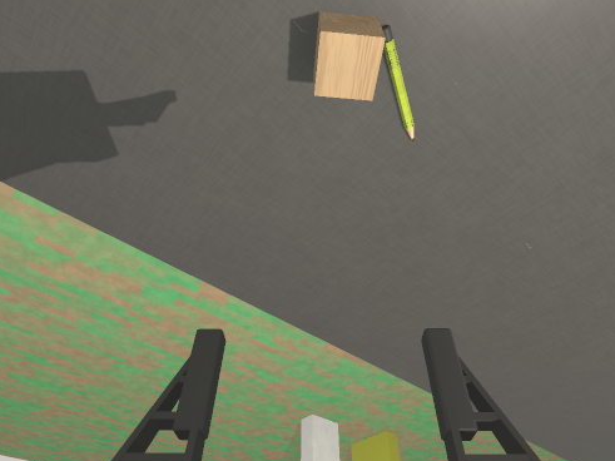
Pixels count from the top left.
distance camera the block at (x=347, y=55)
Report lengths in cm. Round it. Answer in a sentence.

Along the camera's viewing axis, the block at (x=347, y=55) is 31 cm out.

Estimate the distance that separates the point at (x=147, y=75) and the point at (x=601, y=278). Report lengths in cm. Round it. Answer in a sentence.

The point at (x=601, y=278) lies at a distance from the point at (x=147, y=75) of about 60 cm.

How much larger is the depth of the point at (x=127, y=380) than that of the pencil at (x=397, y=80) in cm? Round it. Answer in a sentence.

The depth offset of the point at (x=127, y=380) relative to the pencil at (x=397, y=80) is 219 cm.

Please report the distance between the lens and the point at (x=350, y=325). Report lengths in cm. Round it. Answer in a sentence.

In camera coordinates, the point at (x=350, y=325) has a depth of 62 cm.

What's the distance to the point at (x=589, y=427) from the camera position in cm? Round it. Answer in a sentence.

Looking through the camera, the point at (x=589, y=427) is about 88 cm away.

